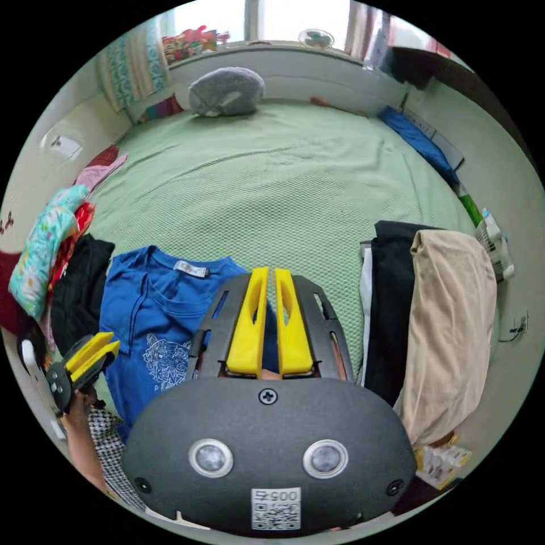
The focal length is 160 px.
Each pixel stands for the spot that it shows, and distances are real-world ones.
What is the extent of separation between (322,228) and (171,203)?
327 millimetres

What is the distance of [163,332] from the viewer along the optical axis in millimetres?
206

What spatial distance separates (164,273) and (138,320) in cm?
9.7

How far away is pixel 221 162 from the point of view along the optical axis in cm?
34.0

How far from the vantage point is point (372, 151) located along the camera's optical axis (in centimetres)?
38.5

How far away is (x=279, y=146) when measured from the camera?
378 mm

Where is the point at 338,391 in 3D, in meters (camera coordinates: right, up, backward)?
(0.023, -0.041, -0.044)

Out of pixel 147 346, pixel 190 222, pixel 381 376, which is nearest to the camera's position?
pixel 381 376

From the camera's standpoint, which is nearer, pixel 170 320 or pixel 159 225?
pixel 170 320

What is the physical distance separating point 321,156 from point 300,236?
29.5 cm

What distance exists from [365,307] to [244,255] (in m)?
0.200

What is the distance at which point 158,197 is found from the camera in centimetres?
29.9

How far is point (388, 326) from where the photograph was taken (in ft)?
0.509

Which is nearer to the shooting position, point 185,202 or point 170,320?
point 170,320

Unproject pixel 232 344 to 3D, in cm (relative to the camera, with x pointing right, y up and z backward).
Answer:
(-1.9, -3.2, -6.6)

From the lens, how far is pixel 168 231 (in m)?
0.264

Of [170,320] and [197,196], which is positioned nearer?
[170,320]

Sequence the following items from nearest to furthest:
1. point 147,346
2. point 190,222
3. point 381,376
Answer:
1. point 381,376
2. point 147,346
3. point 190,222

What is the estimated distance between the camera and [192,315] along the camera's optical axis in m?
0.215

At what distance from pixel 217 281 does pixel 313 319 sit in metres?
0.190

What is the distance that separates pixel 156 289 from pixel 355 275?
0.331 metres

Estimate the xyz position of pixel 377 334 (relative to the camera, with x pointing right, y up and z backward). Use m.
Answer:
(0.132, -0.075, -0.167)

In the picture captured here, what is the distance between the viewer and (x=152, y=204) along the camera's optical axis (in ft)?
0.961
